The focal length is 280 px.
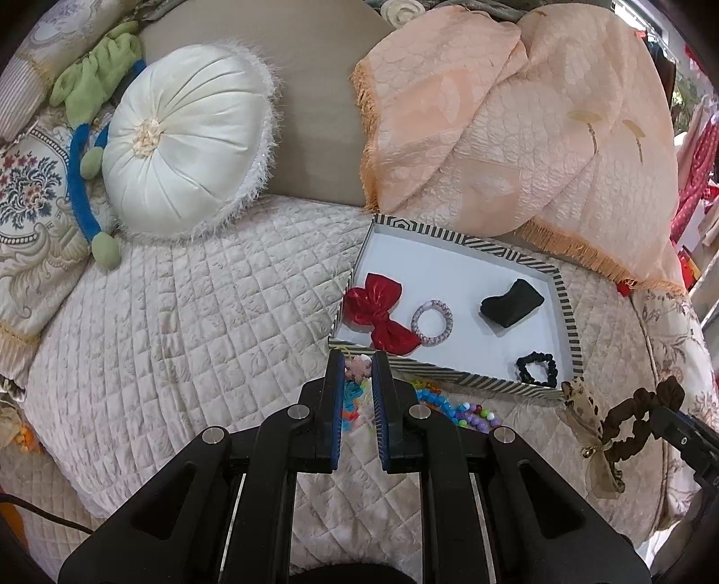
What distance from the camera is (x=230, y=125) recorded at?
1.056 feet

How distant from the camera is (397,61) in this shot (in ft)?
1.068

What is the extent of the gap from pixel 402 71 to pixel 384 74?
0.098ft

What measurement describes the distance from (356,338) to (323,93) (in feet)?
1.327

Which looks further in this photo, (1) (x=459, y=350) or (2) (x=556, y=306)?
(2) (x=556, y=306)

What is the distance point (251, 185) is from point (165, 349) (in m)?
0.266

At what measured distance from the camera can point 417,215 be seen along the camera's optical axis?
457 millimetres

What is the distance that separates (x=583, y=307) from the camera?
0.376 metres

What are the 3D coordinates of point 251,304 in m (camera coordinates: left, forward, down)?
(0.135, 0.341, 0.012)

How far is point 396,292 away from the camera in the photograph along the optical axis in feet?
1.122

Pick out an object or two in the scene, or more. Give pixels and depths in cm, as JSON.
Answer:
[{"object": "striped-rim tray", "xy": [569, 315], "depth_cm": 32.6}, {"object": "red bow", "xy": [382, 310], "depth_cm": 31.8}, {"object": "black pouch", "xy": [512, 302], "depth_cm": 33.2}, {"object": "round white cushion", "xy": [189, 139], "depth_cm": 31.3}, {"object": "black scrunchie", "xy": [537, 369], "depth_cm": 30.1}, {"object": "peach fringed throw", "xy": [517, 135], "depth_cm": 33.5}]

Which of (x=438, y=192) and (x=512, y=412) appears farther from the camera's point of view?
(x=438, y=192)

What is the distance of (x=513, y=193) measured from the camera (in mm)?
376

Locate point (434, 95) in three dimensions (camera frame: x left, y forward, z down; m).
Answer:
(-0.116, 0.321, -0.293)

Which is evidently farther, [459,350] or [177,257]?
[177,257]

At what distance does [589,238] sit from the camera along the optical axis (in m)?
0.389

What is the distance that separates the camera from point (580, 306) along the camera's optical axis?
377mm

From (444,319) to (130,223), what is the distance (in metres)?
0.546
